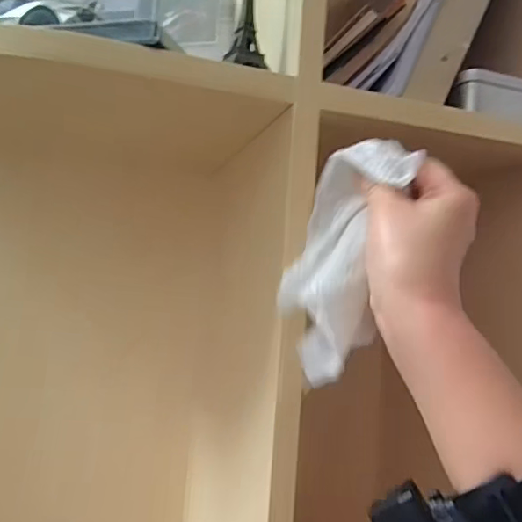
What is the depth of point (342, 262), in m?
0.298
